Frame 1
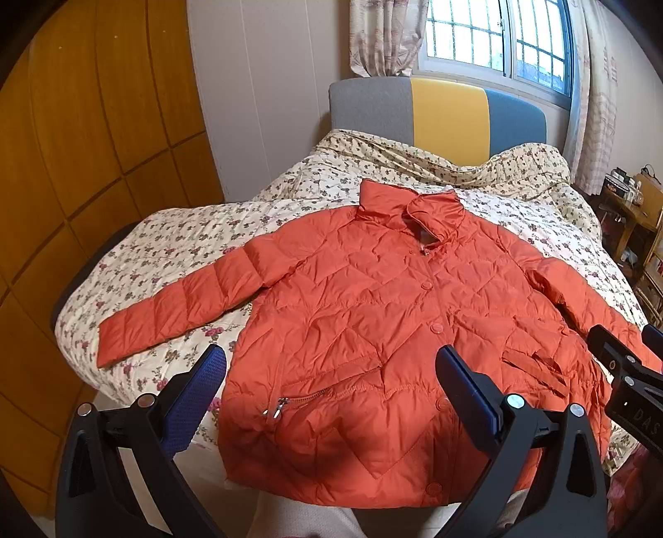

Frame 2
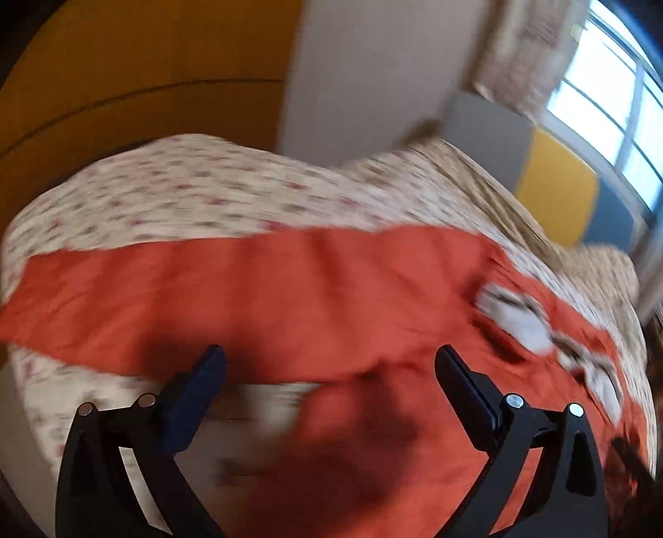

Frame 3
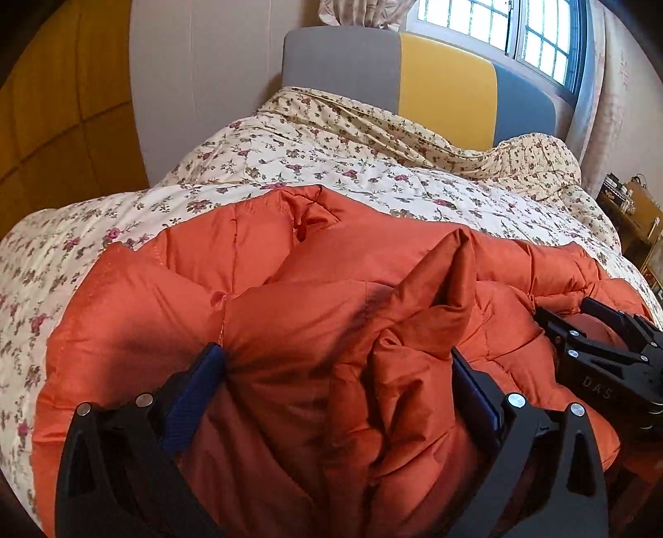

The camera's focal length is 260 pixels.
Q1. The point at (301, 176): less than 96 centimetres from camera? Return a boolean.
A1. true

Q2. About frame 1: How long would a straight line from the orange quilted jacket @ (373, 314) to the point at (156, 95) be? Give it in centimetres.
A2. 162.6 centimetres

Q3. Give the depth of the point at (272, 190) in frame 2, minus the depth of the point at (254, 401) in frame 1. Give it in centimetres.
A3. 8.7 centimetres

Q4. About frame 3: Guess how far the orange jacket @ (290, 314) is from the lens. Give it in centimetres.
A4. 10.0 centimetres

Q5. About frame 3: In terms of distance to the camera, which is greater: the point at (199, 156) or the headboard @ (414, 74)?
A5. the headboard @ (414, 74)

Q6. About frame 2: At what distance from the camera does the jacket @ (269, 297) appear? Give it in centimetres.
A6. 17.6 centimetres

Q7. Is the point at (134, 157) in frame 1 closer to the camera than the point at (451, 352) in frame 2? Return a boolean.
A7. false

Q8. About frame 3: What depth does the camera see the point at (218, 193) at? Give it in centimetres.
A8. 25.4 centimetres

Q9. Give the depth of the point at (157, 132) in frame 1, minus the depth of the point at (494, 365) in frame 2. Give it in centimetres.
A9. 85.0 centimetres

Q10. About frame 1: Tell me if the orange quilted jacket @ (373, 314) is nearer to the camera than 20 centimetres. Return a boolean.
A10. false

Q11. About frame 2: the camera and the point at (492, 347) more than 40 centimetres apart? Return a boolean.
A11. false

